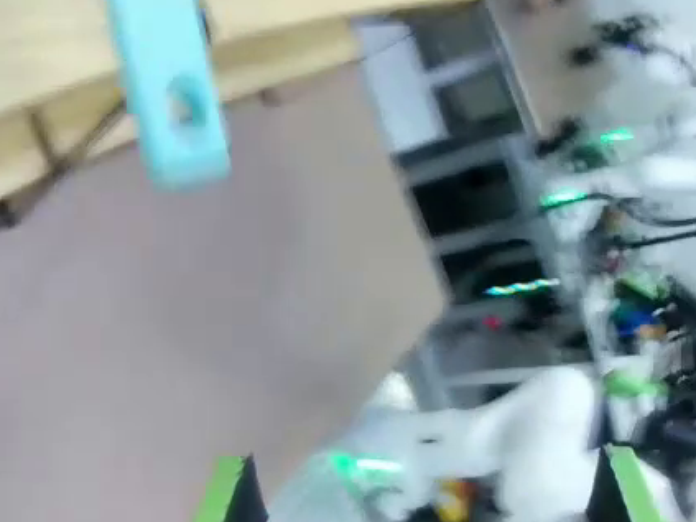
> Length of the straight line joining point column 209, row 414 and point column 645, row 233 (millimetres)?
about 2192 millimetres
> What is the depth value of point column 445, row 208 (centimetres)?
about 232.7 centimetres
